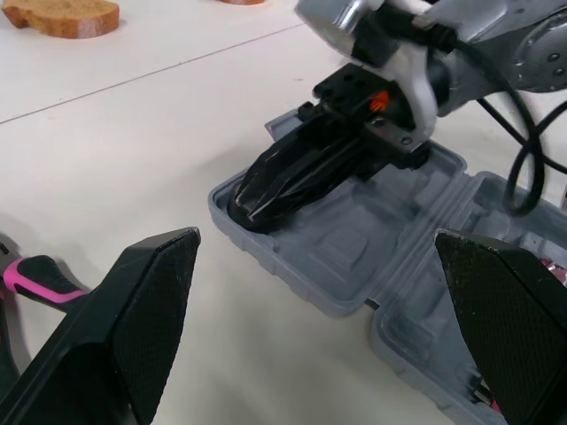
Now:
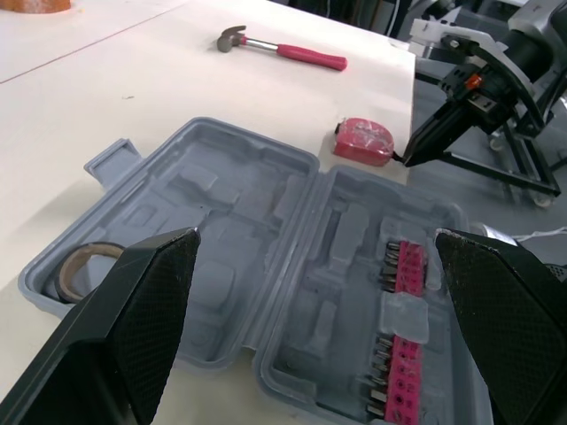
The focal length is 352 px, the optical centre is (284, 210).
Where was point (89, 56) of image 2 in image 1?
[272, 41]
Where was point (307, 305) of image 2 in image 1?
[431, 287]
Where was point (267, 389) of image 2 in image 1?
[385, 338]
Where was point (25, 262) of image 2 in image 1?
[209, 188]
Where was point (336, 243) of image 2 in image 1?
hidden
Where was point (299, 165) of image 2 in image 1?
[446, 164]
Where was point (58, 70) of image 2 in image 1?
[247, 50]
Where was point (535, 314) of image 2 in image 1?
on the gripper
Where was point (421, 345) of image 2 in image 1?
hidden
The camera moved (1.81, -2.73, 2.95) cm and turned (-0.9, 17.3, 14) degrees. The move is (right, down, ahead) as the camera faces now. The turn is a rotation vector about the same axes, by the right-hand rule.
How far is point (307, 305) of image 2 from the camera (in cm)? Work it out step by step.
In image 1: (431, 287)
Lens distortion: small
Without the rotation = (431, 287) rotated by (0.9, -17.3, -14) degrees = (330, 253)
Disparity in y = 253 − 305 = -52 px
Pixels from centre = 253 − 210 = 43 px
Depth = (focal length × move down − pixels from centre × move ahead) ÷ disparity = (352 × (-2.73) − 43 × 2.95) ÷ (-52) = (-960.96 − 126.85) ÷ (-52) = -1087.81 ÷ (-52) = 20.9 cm
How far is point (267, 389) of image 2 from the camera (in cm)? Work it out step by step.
In image 1: (385, 338)
Lens distortion: small
Without the rotation = (385, 338) rotated by (0.9, -17.3, -14) degrees = (302, 311)
Disparity in y = 311 − 389 = -78 px
Pixels from centre = 311 − 210 = 101 px
Depth = (focal length × move down − pixels from centre × move ahead) ÷ disparity = (352 × (-2.73) − 101 × 2.95) ÷ (-78) = (-960.96 − 297.95) ÷ (-78) = -1258.91 ÷ (-78) = 16.1 cm
